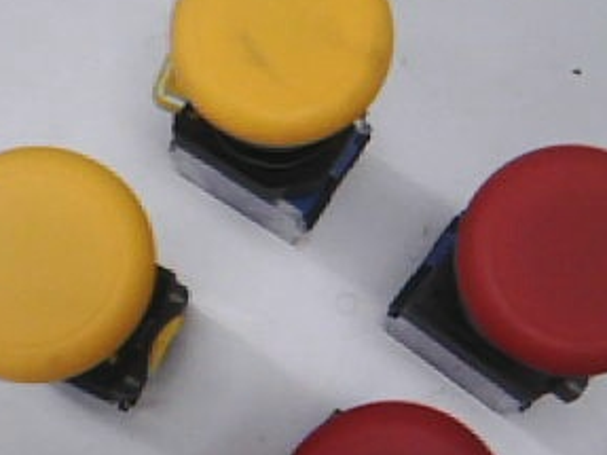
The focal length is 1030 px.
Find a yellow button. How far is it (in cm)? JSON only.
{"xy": [34, 263], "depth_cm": 16.3}
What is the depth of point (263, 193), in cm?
21.8
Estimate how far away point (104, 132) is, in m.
0.245
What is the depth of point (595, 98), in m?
0.251
